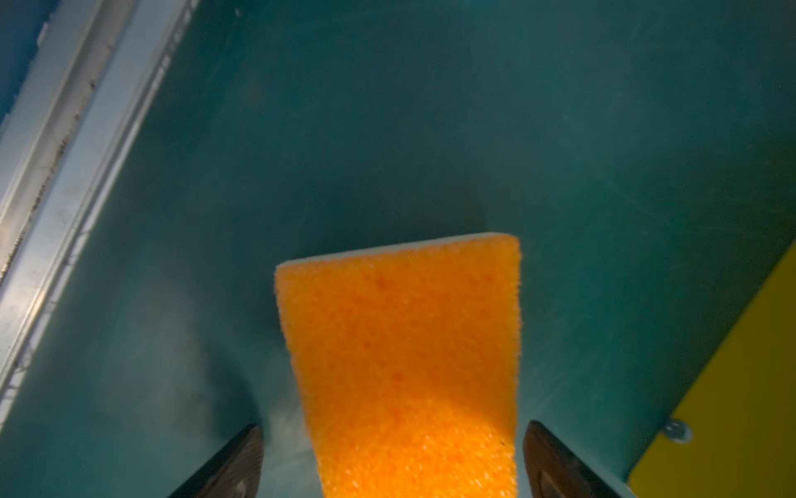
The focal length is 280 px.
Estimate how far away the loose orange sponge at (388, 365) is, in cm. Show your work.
Real size ≈ 6.8 cm
Edges: (292, 365), (518, 365)
Apparent size = 518 - 292 = 226 px
Distance from the camera = focal length · real size / apparent size = 280 · 6.8 / 226 = 8.4 cm
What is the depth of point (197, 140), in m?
0.08
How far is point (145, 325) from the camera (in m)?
0.08
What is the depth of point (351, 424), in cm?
8.2
